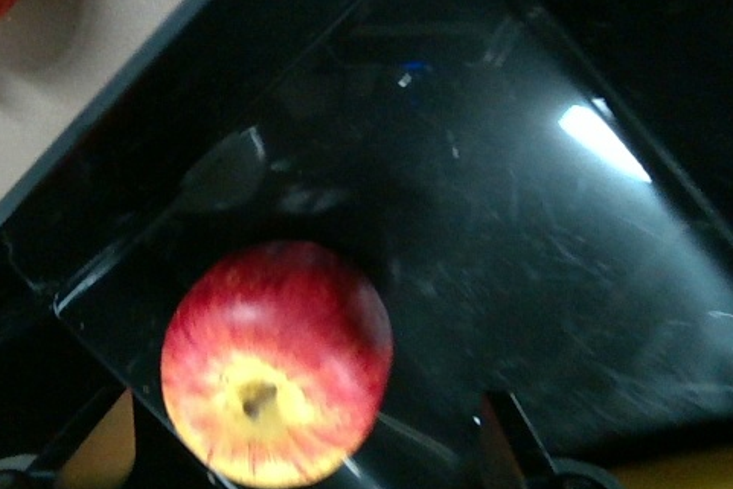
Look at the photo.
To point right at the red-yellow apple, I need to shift one centimetre left and two centimetres up.
